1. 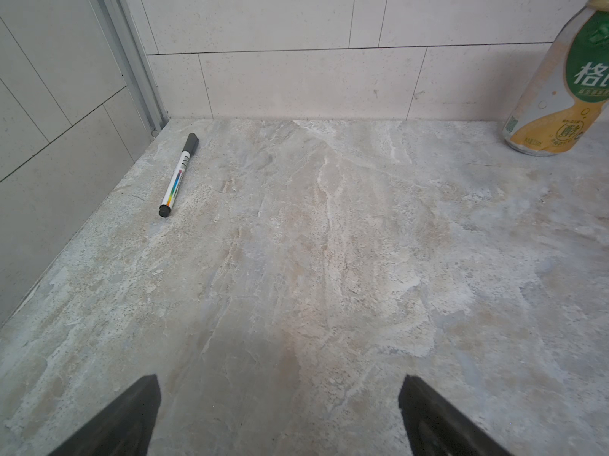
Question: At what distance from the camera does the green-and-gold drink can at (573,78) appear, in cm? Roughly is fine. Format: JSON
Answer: {"answer_cm": 26}

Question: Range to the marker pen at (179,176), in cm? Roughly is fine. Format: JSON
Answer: {"answer_cm": 28}

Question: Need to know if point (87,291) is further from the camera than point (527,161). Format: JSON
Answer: {"answer": false}

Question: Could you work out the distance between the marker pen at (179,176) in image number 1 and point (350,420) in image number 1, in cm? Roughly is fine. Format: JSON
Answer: {"answer_cm": 27}

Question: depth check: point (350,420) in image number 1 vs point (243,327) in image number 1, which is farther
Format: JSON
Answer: {"answer": "point (243,327) in image number 1"}

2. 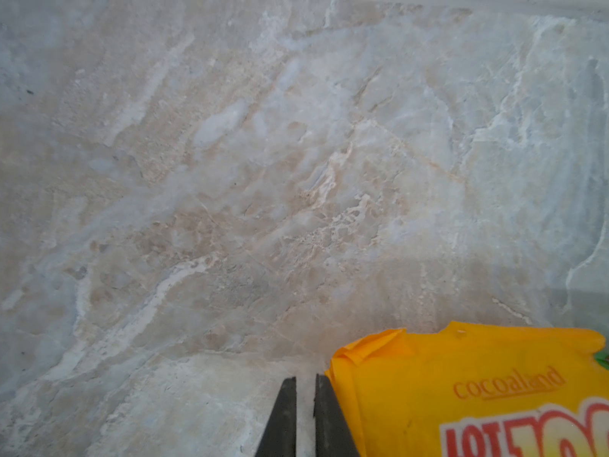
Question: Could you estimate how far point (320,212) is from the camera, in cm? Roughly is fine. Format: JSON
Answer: {"answer_cm": 15}

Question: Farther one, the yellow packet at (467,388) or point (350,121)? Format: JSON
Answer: {"answer": "point (350,121)"}

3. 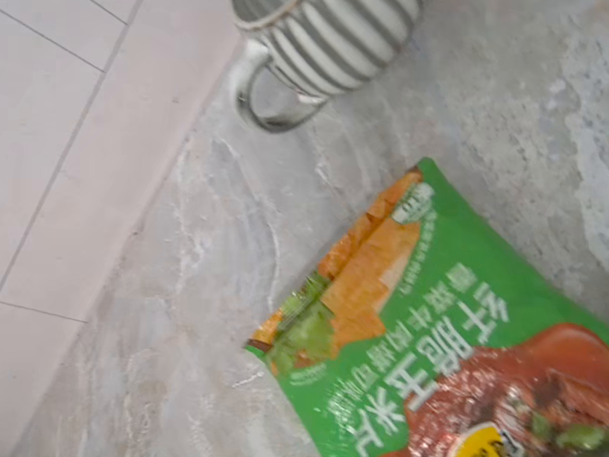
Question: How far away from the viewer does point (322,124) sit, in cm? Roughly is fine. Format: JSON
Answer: {"answer_cm": 32}

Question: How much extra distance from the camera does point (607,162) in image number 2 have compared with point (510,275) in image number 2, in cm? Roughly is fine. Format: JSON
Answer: {"answer_cm": 2}

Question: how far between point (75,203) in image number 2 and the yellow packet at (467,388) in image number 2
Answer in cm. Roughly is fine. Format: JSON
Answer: {"answer_cm": 19}

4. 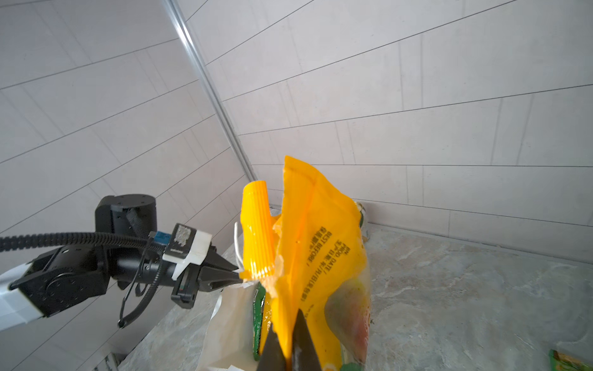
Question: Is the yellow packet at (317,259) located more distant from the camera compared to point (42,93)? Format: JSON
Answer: {"answer": false}

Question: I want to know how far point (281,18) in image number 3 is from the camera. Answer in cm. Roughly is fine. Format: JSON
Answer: {"answer_cm": 25}

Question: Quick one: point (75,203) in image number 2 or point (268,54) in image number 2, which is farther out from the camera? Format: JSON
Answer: {"answer": "point (268,54) in image number 2"}

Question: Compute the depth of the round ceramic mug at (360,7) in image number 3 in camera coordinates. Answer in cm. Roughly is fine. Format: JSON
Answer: {"answer_cm": 25}

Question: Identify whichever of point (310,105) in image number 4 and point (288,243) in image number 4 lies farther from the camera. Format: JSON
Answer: {"answer": "point (310,105) in image number 4"}

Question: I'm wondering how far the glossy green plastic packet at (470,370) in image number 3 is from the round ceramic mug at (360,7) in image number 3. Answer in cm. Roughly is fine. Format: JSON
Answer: {"answer_cm": 16}

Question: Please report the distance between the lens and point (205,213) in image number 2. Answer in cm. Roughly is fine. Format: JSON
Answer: {"answer_cm": 14}

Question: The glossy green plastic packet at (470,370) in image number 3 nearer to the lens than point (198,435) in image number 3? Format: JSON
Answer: {"answer": true}

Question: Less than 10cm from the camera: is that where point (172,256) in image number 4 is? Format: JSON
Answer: {"answer": false}

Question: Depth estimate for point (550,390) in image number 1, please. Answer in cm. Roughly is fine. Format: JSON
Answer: {"answer_cm": 16}

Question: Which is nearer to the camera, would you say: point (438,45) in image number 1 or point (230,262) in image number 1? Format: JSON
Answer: {"answer": "point (230,262) in image number 1"}

